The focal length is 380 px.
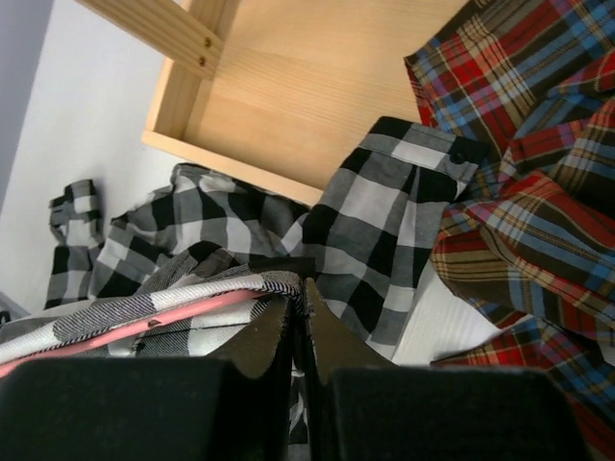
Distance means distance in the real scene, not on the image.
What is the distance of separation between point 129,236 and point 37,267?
0.22 m

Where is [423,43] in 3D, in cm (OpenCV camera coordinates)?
(10.7, -17.6, 34.5)

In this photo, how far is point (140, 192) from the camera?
0.49m

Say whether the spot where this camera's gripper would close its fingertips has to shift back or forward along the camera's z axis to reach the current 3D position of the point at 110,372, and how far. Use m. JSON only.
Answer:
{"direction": "back", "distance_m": 0.116}

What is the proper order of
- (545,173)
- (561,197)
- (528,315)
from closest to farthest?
(561,197), (545,173), (528,315)

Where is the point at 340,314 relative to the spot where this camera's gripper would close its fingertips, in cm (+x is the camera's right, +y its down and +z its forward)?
(3.6, 5.8, 21.4)

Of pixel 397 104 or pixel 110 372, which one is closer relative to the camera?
pixel 110 372

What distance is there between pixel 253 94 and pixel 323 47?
0.299 ft

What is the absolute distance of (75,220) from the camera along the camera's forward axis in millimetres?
519

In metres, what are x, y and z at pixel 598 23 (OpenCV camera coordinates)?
(0.204, -0.147, 0.261)

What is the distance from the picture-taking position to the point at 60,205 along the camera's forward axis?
0.54 meters

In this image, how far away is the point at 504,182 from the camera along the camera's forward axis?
0.946 feet

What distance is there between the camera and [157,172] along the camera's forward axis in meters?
0.48

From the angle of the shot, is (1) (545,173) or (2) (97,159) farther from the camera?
(2) (97,159)

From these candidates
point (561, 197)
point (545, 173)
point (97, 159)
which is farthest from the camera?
point (97, 159)

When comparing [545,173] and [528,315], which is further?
[528,315]

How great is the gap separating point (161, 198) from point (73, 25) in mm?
324

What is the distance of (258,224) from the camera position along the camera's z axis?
37.5 cm

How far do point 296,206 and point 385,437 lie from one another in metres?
0.36

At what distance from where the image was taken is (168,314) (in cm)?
13.2

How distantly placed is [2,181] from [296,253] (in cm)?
57.4

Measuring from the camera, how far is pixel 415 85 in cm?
34.4

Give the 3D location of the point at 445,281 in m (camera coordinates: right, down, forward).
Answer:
(0.109, 0.038, 0.296)

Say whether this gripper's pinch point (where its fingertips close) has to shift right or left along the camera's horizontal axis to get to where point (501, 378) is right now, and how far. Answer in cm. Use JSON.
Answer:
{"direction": "right", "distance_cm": 2.1}

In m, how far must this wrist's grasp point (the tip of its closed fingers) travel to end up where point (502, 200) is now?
0.17

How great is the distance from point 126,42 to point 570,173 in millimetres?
540

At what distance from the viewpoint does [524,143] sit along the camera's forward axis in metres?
0.28
